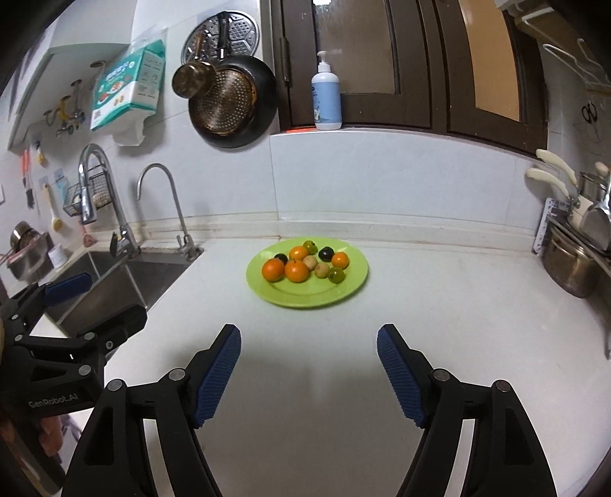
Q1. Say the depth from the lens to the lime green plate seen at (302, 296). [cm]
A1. approximately 36.6 cm

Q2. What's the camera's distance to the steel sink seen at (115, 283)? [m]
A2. approximately 0.474 m

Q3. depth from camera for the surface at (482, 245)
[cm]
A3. approximately 47.1 cm

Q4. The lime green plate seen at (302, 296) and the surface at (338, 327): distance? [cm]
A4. approximately 7.9 cm

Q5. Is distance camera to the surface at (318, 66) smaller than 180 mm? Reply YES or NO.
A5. NO

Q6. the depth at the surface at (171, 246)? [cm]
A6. approximately 60.6 cm

